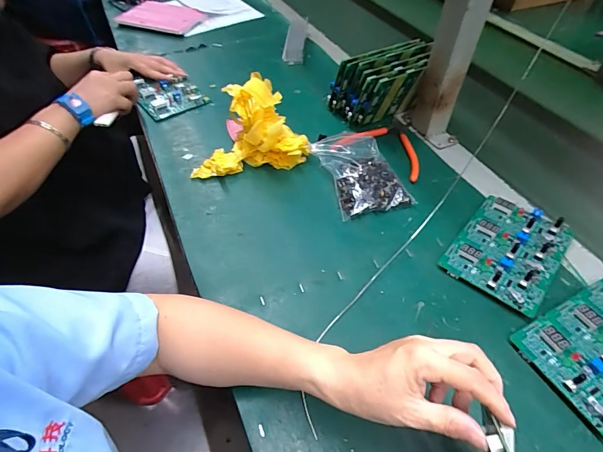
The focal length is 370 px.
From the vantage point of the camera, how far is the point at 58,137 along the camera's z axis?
515 mm

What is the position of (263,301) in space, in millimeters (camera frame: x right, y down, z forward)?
(-41, 82, 403)

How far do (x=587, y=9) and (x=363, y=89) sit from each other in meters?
0.999

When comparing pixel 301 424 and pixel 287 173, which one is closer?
pixel 301 424

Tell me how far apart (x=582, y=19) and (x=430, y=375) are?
1337 mm

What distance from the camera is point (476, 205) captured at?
0.495 metres

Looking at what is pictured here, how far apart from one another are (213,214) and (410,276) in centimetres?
25.5

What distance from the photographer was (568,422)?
328 millimetres

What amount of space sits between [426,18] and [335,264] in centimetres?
115.6

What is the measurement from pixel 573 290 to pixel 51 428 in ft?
1.603

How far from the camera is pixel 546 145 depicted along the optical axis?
567mm

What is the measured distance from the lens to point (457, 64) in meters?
0.509

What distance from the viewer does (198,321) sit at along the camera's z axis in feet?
1.077

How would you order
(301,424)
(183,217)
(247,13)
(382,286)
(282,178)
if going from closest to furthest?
(301,424)
(382,286)
(183,217)
(282,178)
(247,13)

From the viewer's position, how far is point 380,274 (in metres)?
0.423

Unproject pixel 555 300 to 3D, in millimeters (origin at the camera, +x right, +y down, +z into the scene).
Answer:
(271, 80, 398)

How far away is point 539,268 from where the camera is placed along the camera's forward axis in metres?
0.416

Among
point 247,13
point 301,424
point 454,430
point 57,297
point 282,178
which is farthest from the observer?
point 247,13

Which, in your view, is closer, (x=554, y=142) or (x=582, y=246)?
(x=582, y=246)

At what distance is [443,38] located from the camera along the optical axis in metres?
0.503

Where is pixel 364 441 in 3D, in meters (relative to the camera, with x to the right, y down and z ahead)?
(0.054, 0.183, 0.317)

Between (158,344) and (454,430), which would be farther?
(158,344)

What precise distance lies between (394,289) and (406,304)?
0.021m
